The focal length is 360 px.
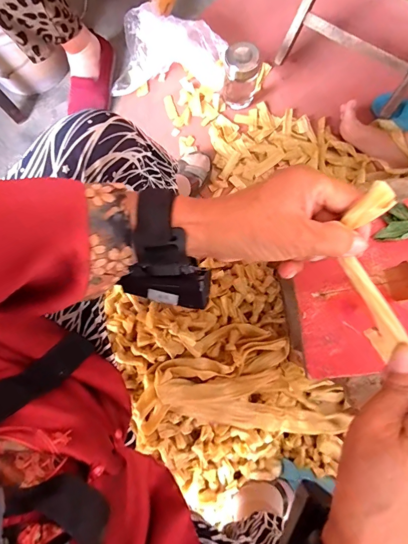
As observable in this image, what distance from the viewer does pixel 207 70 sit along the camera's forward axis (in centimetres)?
86.0

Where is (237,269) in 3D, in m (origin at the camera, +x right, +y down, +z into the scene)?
(0.066, -0.008, 0.717)

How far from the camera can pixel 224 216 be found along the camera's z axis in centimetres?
23.5

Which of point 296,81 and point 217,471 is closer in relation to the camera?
point 217,471

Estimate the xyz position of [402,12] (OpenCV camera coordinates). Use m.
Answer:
(0.508, -0.666, 0.879)

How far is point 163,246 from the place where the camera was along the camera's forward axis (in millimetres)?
243

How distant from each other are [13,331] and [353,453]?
312 mm

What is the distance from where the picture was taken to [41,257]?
233 millimetres

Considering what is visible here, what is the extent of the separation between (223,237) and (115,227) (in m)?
0.071

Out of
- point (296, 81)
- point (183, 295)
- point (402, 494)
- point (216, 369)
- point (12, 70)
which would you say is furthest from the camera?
point (296, 81)

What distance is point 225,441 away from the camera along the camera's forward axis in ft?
2.163

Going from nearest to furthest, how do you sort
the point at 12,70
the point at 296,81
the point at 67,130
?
the point at 67,130 < the point at 12,70 < the point at 296,81

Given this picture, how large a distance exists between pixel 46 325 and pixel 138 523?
207 millimetres

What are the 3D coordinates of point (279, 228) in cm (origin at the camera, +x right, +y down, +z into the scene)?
(4.9, -2.9, 23.3)

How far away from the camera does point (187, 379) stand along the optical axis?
0.644m

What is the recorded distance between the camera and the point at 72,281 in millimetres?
254

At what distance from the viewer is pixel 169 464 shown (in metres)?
0.632

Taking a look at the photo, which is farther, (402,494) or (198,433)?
(198,433)

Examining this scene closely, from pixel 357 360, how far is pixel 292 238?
0.185 metres

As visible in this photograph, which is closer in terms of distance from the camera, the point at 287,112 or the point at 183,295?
the point at 183,295

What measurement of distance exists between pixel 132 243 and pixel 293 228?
107mm

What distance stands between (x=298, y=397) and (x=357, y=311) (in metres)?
0.421

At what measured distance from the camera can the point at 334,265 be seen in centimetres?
36.4
